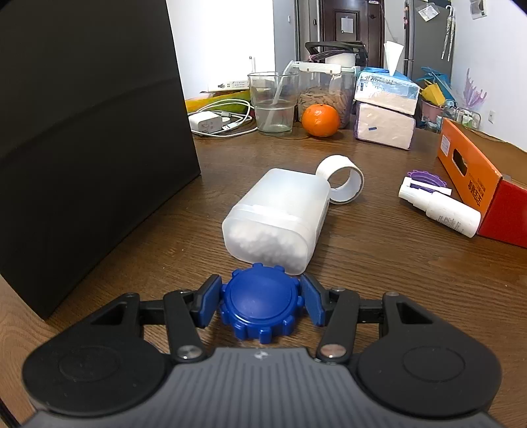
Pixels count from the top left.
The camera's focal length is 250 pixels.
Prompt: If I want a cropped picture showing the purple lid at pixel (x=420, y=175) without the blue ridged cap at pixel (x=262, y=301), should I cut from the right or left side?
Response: left

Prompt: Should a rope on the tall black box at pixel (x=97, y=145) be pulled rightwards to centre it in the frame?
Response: yes

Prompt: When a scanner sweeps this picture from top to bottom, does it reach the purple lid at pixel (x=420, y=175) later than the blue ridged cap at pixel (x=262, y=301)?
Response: no

